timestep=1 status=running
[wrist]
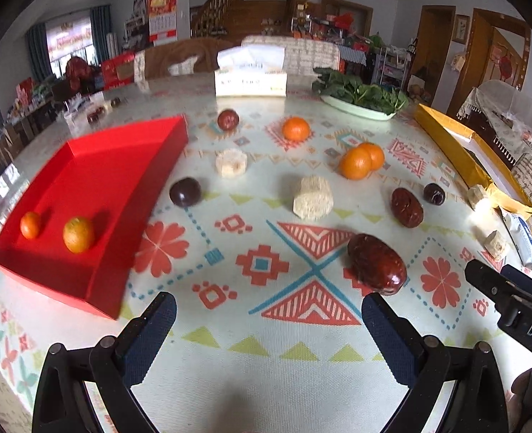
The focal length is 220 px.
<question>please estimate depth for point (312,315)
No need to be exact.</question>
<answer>13 cm or so.</answer>
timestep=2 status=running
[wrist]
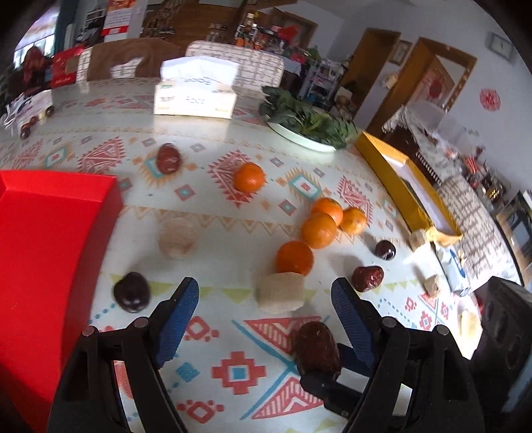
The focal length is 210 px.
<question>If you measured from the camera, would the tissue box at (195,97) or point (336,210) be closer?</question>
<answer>Going with point (336,210).</answer>
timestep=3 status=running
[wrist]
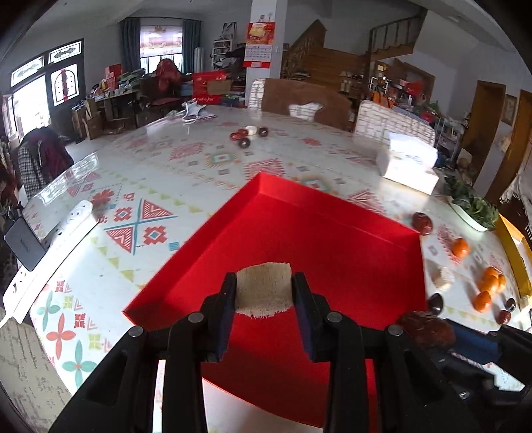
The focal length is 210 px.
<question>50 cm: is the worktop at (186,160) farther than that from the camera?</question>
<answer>No</answer>
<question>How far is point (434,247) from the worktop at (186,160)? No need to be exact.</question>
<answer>Looks like 47 cm.</answer>
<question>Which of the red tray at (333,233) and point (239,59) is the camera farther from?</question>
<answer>Point (239,59), by depth.</answer>
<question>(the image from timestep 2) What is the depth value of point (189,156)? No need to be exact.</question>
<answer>I'd say 24 cm.</answer>
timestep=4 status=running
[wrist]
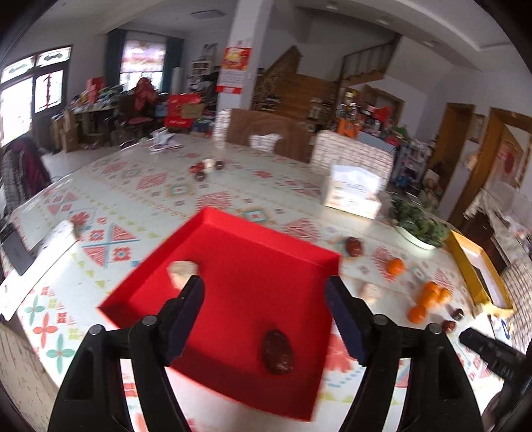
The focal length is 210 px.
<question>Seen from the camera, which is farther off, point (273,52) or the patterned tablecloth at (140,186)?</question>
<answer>Point (273,52) is more distant.</answer>
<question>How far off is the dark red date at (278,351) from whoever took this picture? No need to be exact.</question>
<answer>It's 17 cm away.</answer>
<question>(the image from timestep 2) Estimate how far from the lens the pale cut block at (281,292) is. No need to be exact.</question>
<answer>Its depth is about 13 cm.</answer>
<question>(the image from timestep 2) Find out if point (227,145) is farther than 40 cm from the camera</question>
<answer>No</answer>
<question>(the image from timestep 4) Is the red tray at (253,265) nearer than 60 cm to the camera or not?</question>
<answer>Yes</answer>
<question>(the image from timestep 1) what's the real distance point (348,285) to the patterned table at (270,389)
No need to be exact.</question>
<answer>Estimated: 9 cm.</answer>
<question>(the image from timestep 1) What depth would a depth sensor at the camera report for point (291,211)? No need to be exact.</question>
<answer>Its depth is about 19 cm.</answer>
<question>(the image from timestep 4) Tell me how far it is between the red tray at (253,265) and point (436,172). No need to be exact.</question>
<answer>My estimate is 416 cm.</answer>
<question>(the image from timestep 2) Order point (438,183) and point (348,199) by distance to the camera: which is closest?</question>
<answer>Point (348,199) is closer.</answer>
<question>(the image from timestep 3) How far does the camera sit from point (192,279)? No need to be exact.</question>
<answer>Roughly 18 cm from the viewpoint.</answer>
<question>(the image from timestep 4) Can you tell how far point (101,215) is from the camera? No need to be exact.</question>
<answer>I'd say 31 cm.</answer>
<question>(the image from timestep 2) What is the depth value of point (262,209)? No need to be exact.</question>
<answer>The depth is 22 cm.</answer>
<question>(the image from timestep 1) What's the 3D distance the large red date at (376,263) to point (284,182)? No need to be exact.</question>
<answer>12 cm or so.</answer>
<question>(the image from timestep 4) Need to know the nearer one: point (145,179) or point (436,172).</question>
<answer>Going with point (145,179).</answer>
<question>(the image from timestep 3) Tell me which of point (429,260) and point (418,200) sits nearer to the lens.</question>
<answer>Closer: point (429,260)</answer>
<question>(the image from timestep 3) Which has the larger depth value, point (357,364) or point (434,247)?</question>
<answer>That's point (434,247).</answer>
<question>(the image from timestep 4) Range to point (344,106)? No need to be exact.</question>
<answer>It's 237 cm away.</answer>
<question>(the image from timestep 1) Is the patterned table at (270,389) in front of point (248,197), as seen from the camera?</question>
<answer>Yes</answer>
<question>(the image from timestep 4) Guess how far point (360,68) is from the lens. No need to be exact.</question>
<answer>Looks like 331 cm.</answer>
